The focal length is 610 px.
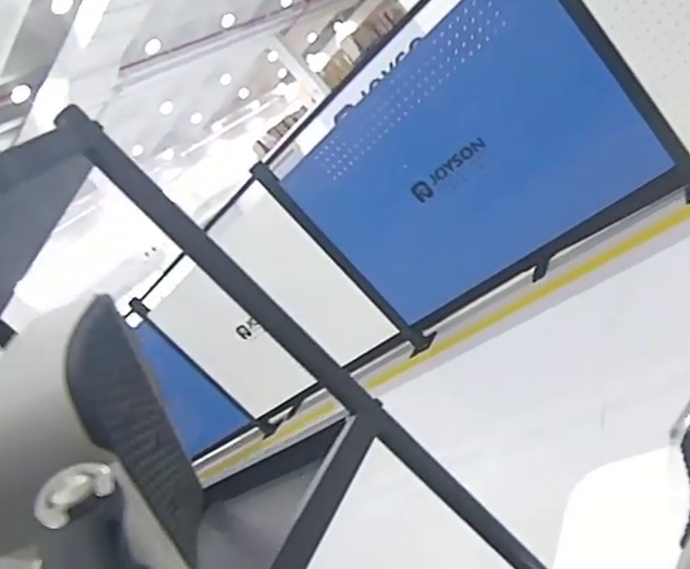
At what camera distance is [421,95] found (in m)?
2.29

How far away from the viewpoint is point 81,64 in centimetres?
548.9

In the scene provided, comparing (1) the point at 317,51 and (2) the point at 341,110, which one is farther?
(1) the point at 317,51

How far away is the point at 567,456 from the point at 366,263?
1513 millimetres

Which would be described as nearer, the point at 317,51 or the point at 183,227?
the point at 183,227

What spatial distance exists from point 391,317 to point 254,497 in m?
2.30

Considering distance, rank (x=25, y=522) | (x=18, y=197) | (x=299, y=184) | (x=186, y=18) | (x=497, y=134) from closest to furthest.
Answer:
(x=25, y=522) < (x=18, y=197) < (x=497, y=134) < (x=299, y=184) < (x=186, y=18)

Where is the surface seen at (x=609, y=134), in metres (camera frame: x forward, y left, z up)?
(2.074, -0.939, 0.536)

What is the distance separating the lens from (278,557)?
0.45m

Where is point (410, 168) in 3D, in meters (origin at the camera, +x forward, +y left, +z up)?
(2.471, -0.272, 0.472)

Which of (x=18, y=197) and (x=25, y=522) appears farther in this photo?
(x=18, y=197)

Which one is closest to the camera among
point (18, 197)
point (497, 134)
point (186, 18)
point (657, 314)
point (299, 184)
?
point (18, 197)

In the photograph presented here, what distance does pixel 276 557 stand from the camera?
44.8cm

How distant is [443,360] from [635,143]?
116.1cm

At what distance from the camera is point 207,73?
20.239 feet

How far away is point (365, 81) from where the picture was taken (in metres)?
2.36

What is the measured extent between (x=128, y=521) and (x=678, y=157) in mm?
2322

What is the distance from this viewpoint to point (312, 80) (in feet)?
20.18

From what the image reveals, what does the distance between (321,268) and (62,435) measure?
9.214 ft

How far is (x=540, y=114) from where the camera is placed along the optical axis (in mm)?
2137

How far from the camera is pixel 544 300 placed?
2309mm

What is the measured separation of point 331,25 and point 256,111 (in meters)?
1.11

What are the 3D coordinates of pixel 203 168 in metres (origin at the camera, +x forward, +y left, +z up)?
(6.135, 1.363, 1.131)
